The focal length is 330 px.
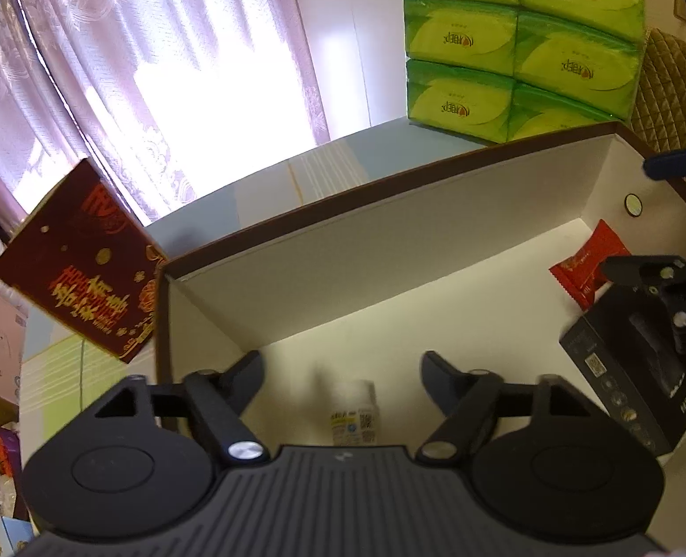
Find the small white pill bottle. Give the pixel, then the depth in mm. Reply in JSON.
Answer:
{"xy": [352, 413], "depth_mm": 188}

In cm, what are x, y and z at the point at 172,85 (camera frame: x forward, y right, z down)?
(85.4, -57.1, -64.3)

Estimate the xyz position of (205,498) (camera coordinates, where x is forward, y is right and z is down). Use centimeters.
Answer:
(4.5, -2.4, 3.9)

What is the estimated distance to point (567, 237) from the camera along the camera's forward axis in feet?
0.83

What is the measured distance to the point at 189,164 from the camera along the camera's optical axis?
1096 mm

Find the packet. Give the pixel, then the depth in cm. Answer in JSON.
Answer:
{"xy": [586, 268], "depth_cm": 20.9}

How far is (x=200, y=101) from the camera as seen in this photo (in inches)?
37.03

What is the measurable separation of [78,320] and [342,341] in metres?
0.21

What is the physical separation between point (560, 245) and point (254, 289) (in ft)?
0.85

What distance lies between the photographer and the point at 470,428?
67 millimetres

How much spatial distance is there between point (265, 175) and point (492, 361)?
0.31m

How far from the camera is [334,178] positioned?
0.35 meters

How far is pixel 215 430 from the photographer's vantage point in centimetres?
6.6

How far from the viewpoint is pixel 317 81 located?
1.05 metres

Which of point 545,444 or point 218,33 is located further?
point 218,33

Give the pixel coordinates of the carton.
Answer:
[632,369]

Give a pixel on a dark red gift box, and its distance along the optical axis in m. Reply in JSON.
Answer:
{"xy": [80, 276], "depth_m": 0.177}

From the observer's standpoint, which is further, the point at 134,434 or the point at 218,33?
the point at 218,33

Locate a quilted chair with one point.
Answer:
(668,82)

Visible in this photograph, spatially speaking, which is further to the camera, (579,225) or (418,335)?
(579,225)

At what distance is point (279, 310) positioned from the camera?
217 millimetres

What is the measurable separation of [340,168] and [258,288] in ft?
0.71
